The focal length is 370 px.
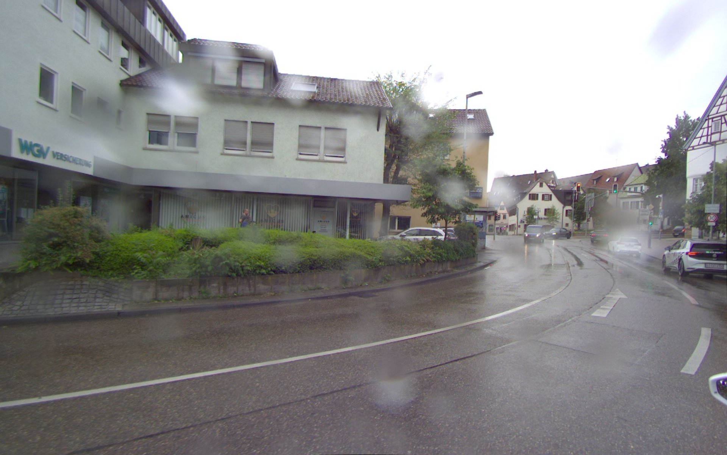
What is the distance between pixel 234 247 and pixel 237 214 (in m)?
6.90

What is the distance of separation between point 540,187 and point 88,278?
81.1 m

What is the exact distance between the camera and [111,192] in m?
15.9

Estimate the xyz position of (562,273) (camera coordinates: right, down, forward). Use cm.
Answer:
(746, 157, 1418)

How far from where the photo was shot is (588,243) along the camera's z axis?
4200 centimetres

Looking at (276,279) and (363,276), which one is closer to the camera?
(276,279)

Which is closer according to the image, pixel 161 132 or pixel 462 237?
pixel 462 237

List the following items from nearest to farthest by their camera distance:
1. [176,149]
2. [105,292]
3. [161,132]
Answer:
[105,292] → [176,149] → [161,132]

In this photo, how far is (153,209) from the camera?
53.5 ft

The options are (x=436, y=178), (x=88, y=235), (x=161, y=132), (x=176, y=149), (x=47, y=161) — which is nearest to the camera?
(x=88, y=235)

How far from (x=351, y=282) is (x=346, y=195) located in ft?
24.2

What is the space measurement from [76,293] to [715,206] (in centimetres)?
4225

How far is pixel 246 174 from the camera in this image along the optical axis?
15.7 meters

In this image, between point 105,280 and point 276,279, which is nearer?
point 105,280

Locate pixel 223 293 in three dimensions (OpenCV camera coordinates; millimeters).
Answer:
(-3160, 1337, 8224)

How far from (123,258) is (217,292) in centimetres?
194

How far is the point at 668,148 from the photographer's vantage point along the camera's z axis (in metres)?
59.4

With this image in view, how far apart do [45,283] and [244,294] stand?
11.7 feet

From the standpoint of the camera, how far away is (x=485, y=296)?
904 cm

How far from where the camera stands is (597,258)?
41340 mm

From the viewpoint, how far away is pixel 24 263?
6807mm

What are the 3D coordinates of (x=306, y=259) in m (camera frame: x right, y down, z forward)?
(-1.54, 0.72, 9.54)

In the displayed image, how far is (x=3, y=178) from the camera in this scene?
12.4 metres
